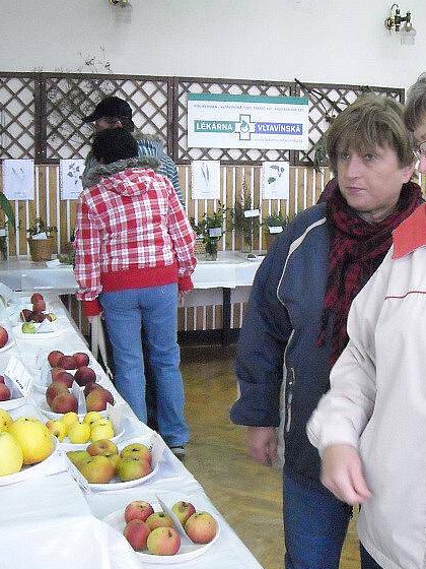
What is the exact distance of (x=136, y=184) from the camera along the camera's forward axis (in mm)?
2997

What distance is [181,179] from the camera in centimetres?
608

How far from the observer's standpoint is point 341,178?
1.50 metres

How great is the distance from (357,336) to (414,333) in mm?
171

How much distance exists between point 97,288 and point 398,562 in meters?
2.19

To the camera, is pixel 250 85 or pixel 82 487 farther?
pixel 250 85

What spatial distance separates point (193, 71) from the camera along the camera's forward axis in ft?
19.9

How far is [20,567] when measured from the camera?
3.12ft

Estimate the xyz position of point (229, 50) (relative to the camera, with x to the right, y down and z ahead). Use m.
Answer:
(0.14, -1.93, 6.15)

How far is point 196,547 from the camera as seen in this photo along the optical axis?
1170 mm

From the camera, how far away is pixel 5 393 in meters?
1.63

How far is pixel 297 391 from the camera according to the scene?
153 cm

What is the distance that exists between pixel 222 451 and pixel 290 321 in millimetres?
2093

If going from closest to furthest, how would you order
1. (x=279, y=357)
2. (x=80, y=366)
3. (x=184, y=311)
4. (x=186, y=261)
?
(x=279, y=357) → (x=80, y=366) → (x=186, y=261) → (x=184, y=311)

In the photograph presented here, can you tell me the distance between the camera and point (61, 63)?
19.0 feet

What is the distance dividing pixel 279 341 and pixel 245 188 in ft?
15.4

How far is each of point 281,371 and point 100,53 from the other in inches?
187

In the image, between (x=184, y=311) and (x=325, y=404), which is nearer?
(x=325, y=404)

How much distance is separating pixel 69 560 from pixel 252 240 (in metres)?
5.18

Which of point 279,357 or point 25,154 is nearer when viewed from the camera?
point 279,357

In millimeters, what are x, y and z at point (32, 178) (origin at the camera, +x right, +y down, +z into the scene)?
(-1394, -821, 5816)

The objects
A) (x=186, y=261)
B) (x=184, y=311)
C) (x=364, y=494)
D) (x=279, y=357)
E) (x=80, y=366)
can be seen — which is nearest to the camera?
(x=364, y=494)

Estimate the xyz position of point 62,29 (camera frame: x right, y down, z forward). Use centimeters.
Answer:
(-116, -196, 580)
